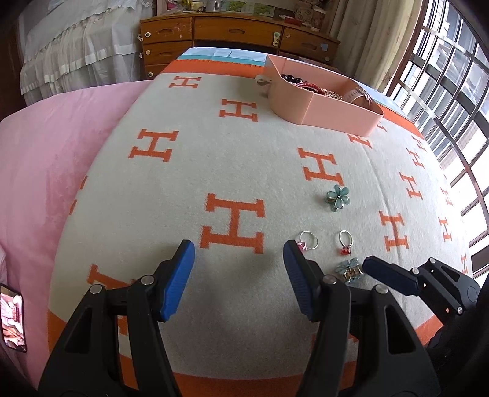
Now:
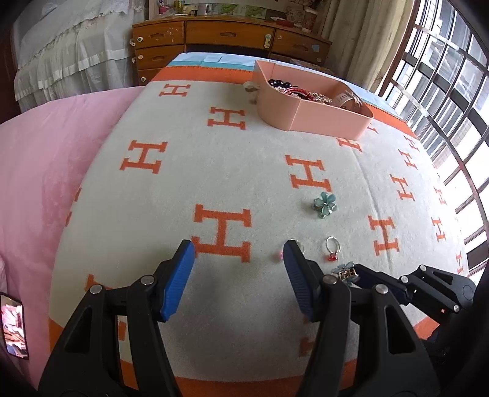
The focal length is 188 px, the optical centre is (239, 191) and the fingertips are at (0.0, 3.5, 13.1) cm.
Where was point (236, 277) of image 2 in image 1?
[248, 269]
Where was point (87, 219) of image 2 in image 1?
[92, 208]
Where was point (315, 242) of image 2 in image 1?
[328, 235]
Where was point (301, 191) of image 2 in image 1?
[314, 184]
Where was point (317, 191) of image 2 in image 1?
[330, 184]
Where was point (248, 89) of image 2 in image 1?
[259, 83]
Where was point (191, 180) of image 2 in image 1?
[203, 168]
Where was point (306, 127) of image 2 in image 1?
[318, 121]
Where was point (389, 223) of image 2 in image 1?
[399, 220]
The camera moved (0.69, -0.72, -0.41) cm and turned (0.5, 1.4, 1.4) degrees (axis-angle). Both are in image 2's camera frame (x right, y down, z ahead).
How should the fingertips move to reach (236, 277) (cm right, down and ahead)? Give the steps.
Match in image 1: (248, 269)
Lens distortion: small
Without the rotation = (248, 269) rotated by (-0.5, -1.4, -1.4) degrees = (245, 271)
Parallax in x = 245 - 236 = 9 px, too small to triangulate
Depth ≈ 12.6 cm
Right of the camera ≈ -0.2 cm
Down from the camera ≈ 6.2 cm
Offset = (right, down, depth) - fingertips = (-0.2, 6.2, 12.6) - (0.0, 3.5, 13.1) = (-0.2, 2.7, -0.5) cm
Would the fingertips close on that exact spot? no
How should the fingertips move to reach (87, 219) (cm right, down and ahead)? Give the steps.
Match in image 1: (92, 208)
Lens distortion: too large to triangulate
Depth ≈ 13.1 cm
Right of the camera ≈ -14.2 cm
Down from the camera ≈ 2.6 cm
Offset = (right, down, depth) - fingertips = (-14.2, 2.6, 13.1) - (0.0, 3.5, 13.1) = (-14.2, -0.9, 0.0) cm
Would the fingertips close on that exact spot? no
